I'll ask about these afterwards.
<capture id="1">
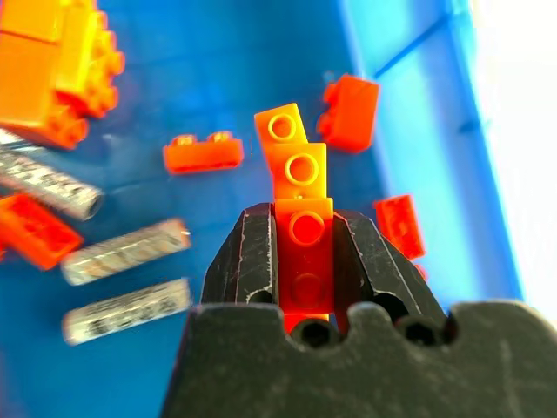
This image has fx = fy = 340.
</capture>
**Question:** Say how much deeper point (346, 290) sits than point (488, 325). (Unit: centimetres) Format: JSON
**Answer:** {"estimate_cm": 2.3}

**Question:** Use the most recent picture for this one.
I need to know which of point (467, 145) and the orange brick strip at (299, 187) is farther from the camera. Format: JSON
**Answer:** {"estimate": "point (467, 145)"}

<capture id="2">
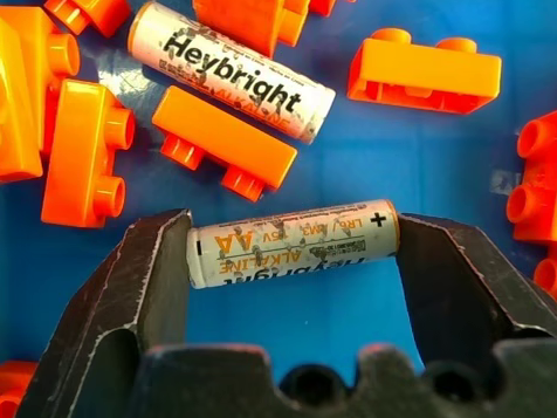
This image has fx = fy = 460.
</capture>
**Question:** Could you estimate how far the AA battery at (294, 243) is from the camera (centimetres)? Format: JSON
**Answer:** {"estimate_cm": 10.8}

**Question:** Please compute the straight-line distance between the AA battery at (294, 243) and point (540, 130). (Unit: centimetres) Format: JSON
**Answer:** {"estimate_cm": 6.0}

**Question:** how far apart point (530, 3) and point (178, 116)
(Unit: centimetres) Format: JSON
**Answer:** {"estimate_cm": 9.3}

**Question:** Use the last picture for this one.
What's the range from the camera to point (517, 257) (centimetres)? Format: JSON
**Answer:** {"estimate_cm": 11.2}

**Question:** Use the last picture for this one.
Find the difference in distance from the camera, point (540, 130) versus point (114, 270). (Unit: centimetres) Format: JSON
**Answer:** {"estimate_cm": 2.7}

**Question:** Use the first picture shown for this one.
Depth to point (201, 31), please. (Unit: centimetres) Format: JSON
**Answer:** {"estimate_cm": 15.6}

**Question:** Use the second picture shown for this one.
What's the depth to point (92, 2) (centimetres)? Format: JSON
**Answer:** {"estimate_cm": 9.5}

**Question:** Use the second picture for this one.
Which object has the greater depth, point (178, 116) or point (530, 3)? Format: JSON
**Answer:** {"estimate": "point (530, 3)"}

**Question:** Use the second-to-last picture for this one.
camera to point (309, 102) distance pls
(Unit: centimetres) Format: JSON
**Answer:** {"estimate_cm": 16.3}

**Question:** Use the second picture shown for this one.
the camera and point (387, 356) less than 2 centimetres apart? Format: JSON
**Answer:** {"estimate": false}

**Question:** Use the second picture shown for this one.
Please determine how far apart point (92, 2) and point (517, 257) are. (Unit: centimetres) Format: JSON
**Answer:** {"estimate_cm": 11.2}

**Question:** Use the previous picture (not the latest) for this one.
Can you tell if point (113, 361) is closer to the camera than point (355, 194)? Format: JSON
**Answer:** {"estimate": true}

